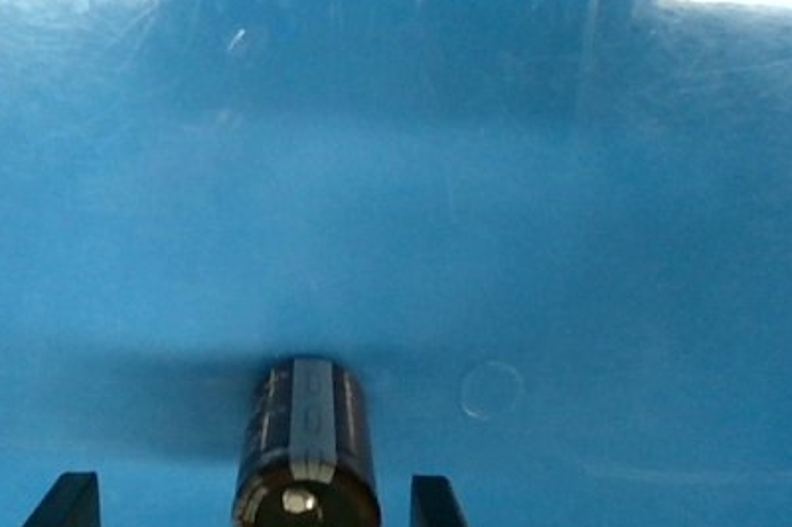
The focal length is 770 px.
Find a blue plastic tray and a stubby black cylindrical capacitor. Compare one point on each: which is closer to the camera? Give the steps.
Blue plastic tray: at (93, 91), depth ≈ 17.4 cm
Stubby black cylindrical capacitor: at (305, 506), depth ≈ 15.2 cm
Comparison: 15.2 < 17.4
Closer to the camera: stubby black cylindrical capacitor
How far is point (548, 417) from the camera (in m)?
0.198
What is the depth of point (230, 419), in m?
0.199
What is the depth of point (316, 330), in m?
0.191
